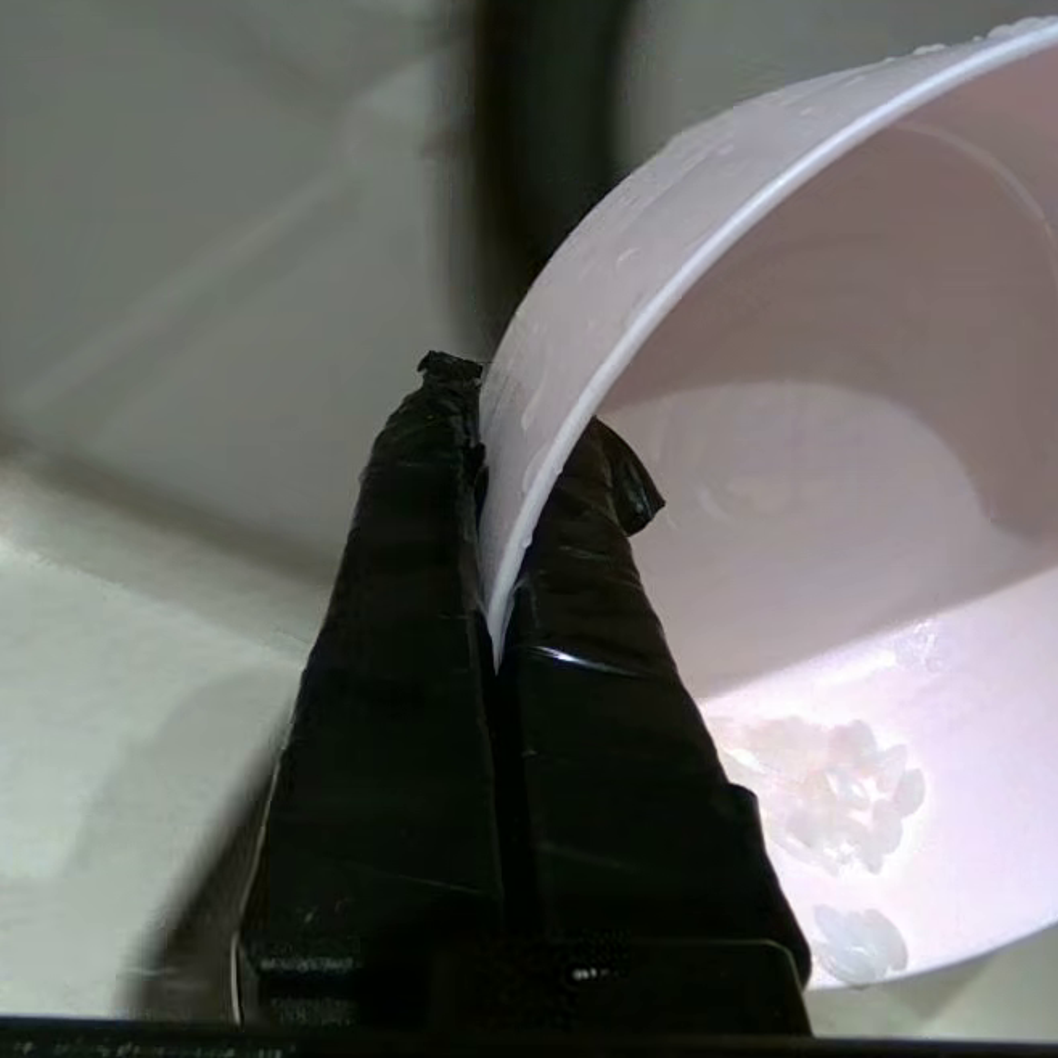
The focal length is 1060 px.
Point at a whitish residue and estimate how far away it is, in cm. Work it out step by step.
Pixel: (833, 782)
Endpoints: (818, 724), (818, 867)
Size in pixels = 867 − 724 = 143 px
True size ≈ 2.2 cm
Depth = focal length × true size ÷ size in pixels = 1060 × 2.2 ÷ 143 = 16.3 cm
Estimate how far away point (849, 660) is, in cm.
17.4
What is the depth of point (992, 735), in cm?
16.3
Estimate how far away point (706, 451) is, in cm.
16.5
